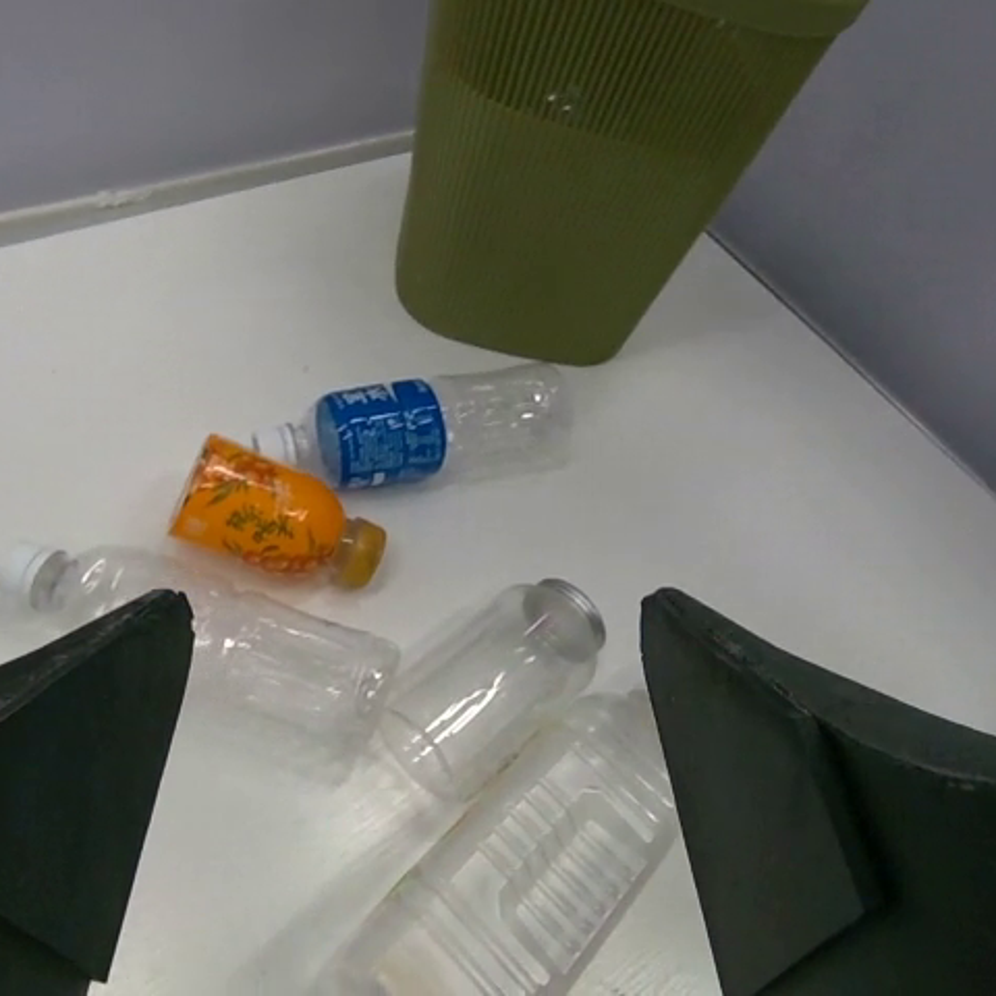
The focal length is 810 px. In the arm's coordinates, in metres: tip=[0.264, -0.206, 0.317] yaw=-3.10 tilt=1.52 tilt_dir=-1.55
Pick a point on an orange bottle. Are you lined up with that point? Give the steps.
Orange bottle: at (266, 509)
Spot straight below the gripper: (299, 906)
Gap right in the picture ≈ -0.040 m
Gap up in the picture ≈ 0.186 m
Picture right, in the arm's axes = (cos(yaw), sin(yaw)) = (cos(-3.10), sin(-3.10)) = (-0.999, -0.042)
Picture up, in the arm's axes = (-sin(yaw), cos(yaw)) = (0.042, -0.999)
Move = gap right × picture right + gap up × picture up = -0.040 × (-0.999, -0.042) + 0.186 × (0.042, -0.999) = (0.048, -0.184) m
Goal = tip + move = (0.264, -0.206) + (0.048, -0.184) = (0.312, -0.390) m
Distance to move = √(0.048² + (-0.184)²) = 0.190 m
Lined up (within 0.02 m)? 0.190 ≥ 0.02, so no
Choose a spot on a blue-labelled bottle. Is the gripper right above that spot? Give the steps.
Blue-labelled bottle: at (424, 430)
Spot straight below the gripper: (299, 906)
Gap right in the picture ≈ 0.047 m
Gap up in the picture ≈ 0.262 m
Picture right, in the arm's axes = (cos(yaw), sin(yaw)) = (cos(-3.10), sin(-3.10)) = (-0.999, -0.042)
Picture up, in the arm's axes = (-sin(yaw), cos(yaw)) = (0.042, -0.999)
Move = gap right × picture right + gap up × picture up = 0.047 × (-0.999, -0.042) + 0.262 × (0.042, -0.999) = (-0.036, -0.264) m
Goal = tip + move = (0.264, -0.206) + (-0.036, -0.264) = (0.228, -0.470) m
Distance to move = √((-0.036)² + (-0.264)²) = 0.266 m
Lined up (within 0.02 m)? 0.266 ≥ 0.02, so no
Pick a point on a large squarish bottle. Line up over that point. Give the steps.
Large squarish bottle: at (546, 874)
Spot straight below the gripper: (299, 906)
Gap right in the picture ≈ 0.103 m
Gap up in the picture ≈ 0.004 m
Picture right, in the arm's axes = (cos(yaw), sin(yaw)) = (cos(-3.10), sin(-3.10)) = (-0.999, -0.042)
Picture up, in the arm's axes = (-sin(yaw), cos(yaw)) = (0.042, -0.999)
Move = gap right × picture right + gap up × picture up = 0.103 × (-0.999, -0.042) + 0.004 × (0.042, -0.999) = (-0.103, -0.008) m
Goal = tip + move = (0.264, -0.206) + (-0.103, -0.008) = (0.161, -0.214) m
Distance to move = √((-0.103)² + (-0.008)²) = 0.103 m
Lined up before moving (within 0.02 m)? 0.103 ≥ 0.02, so no
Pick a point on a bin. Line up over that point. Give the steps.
Bin: at (588, 169)
Spot straight below the gripper: (299, 906)
Gap right in the picture ≈ 0.124 m
Gap up in the picture ≈ 0.383 m
Picture right, in the arm's axes = (cos(yaw), sin(yaw)) = (cos(-3.10), sin(-3.10)) = (-0.999, -0.042)
Picture up, in the arm's axes = (-sin(yaw), cos(yaw)) = (0.042, -0.999)
Move = gap right × picture right + gap up × picture up = 0.124 × (-0.999, -0.042) + 0.383 × (0.042, -0.999) = (-0.108, -0.388) m
Goal = tip + move = (0.264, -0.206) + (-0.108, -0.388) = (0.156, -0.594) m
Distance to move = √((-0.108)² + (-0.388)²) = 0.403 m
Lined up before moving (within 0.02 m)? 0.403 ≥ 0.02, so no
